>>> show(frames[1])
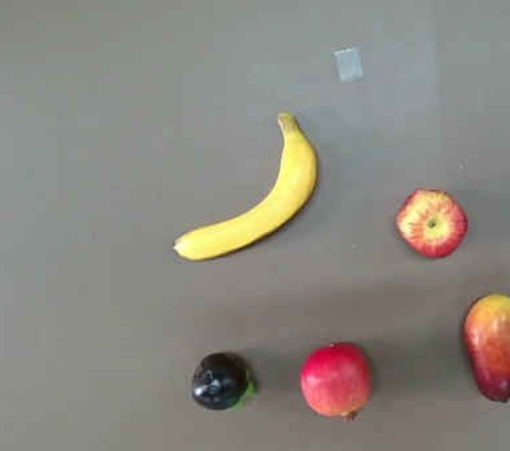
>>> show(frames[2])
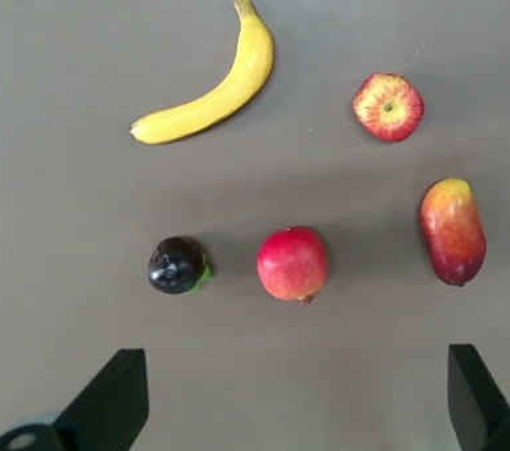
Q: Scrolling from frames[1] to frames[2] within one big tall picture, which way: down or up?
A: Down
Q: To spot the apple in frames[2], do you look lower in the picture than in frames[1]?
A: No
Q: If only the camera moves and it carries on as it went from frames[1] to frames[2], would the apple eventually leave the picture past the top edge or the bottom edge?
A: The top edge
